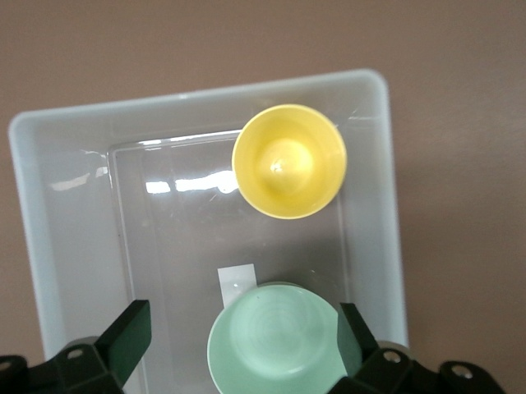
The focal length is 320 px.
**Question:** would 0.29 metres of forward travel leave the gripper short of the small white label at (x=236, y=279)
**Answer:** No

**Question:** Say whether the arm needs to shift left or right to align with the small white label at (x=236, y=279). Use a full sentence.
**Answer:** Relative to my fingers, the small white label at (x=236, y=279) is on my left.

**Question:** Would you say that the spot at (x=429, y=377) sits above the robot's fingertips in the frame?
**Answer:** No.

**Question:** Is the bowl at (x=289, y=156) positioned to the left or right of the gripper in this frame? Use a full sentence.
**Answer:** For alignment with the bowl at (x=289, y=156), the direction of travel is right.

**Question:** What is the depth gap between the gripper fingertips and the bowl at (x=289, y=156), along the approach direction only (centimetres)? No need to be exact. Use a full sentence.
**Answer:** Counting only the direction the gripper points, the bowl at (x=289, y=156) is ahead of the jaw tips by 14 centimetres.

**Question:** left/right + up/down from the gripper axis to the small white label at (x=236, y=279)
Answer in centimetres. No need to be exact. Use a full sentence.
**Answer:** To line the gripper up with the small white label at (x=236, y=279) in its own frame, it should move 2 centimetres to the left and 3 centimetres down.

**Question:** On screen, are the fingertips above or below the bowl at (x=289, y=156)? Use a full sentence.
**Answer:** The fingertips appear below the bowl at (x=289, y=156) in the photo.

